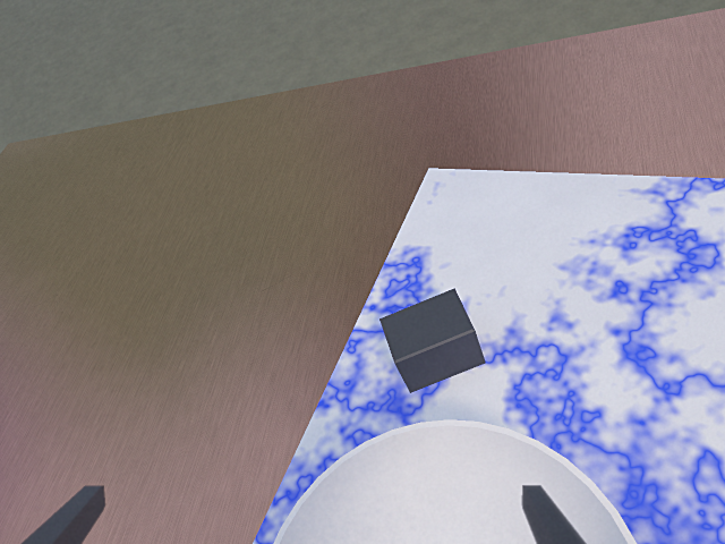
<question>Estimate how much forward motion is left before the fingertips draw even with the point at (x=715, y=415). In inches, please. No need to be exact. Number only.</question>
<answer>7</answer>
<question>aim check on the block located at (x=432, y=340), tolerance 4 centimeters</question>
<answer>No</answer>
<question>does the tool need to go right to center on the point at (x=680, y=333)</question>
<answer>Yes</answer>
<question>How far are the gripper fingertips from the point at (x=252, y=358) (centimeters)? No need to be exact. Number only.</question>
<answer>33</answer>
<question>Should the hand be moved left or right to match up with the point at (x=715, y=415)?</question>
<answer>right</answer>
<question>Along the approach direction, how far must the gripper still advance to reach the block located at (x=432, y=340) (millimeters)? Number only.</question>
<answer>232</answer>
